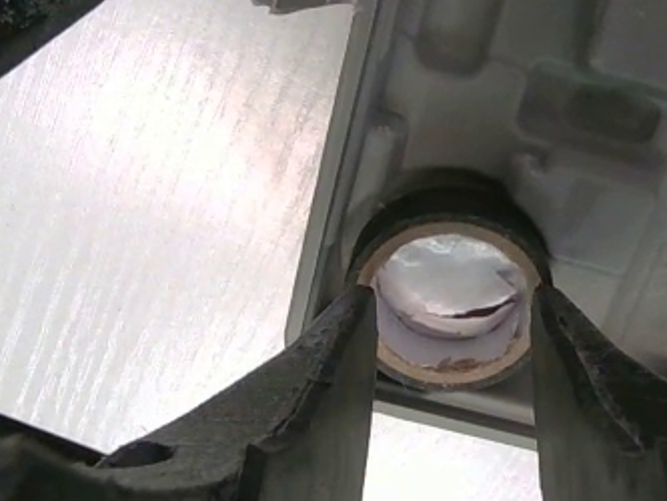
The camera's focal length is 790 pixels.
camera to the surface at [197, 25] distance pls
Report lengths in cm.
16.3 cm from the camera.

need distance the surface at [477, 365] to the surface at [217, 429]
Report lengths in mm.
Close to 86 mm.

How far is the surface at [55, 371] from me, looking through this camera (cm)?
21.1 cm, roughly.

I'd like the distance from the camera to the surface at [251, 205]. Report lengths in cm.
It's about 17.9 cm away.

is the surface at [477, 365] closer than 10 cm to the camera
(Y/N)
N

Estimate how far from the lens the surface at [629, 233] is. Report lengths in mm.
I'd say 151 mm.

